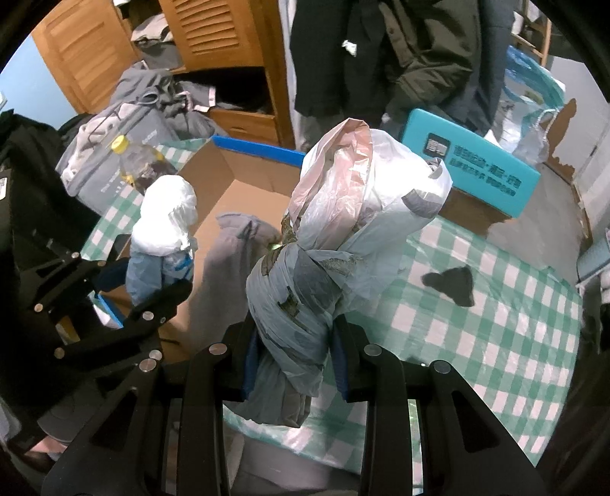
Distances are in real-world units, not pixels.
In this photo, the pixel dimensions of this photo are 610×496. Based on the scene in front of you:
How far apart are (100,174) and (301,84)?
0.566 m

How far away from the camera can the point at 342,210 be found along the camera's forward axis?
0.266 ft

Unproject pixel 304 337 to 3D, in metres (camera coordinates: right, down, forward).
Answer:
(0.003, 0.035, 0.086)

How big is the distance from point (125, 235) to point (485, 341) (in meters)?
0.713

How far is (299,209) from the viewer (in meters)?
0.100

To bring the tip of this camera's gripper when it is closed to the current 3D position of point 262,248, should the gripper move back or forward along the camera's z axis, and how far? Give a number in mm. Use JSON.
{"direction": "forward", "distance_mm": 183}

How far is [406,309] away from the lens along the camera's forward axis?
296 millimetres

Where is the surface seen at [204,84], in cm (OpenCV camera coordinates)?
(-40.4, -72.4, 81.4)

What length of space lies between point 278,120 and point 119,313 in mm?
763

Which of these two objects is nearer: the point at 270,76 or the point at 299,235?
the point at 299,235

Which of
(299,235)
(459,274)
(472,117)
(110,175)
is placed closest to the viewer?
(299,235)

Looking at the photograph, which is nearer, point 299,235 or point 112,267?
point 299,235

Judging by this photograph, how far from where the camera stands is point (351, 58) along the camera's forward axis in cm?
39.6

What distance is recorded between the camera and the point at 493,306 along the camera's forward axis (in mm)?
272

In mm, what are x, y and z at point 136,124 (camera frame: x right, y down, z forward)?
(-430, -331, 465)

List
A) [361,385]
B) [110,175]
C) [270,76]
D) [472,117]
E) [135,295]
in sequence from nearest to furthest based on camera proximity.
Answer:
[361,385] < [135,295] < [472,117] < [110,175] < [270,76]

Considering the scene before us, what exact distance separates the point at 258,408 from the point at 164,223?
4.37 inches

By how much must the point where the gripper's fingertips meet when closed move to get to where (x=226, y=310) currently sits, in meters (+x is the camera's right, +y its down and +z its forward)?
(-0.088, 0.044, 0.153)

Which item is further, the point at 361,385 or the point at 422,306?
the point at 422,306

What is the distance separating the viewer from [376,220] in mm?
76

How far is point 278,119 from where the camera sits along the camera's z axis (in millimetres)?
750

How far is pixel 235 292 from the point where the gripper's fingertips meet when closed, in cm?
17.8

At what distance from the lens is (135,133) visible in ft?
1.563

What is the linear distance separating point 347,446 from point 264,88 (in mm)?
1378

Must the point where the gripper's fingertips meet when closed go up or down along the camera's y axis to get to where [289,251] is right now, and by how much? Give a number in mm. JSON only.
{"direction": "up", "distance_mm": 35}

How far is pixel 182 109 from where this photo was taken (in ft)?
2.610

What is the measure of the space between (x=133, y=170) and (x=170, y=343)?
0.276m
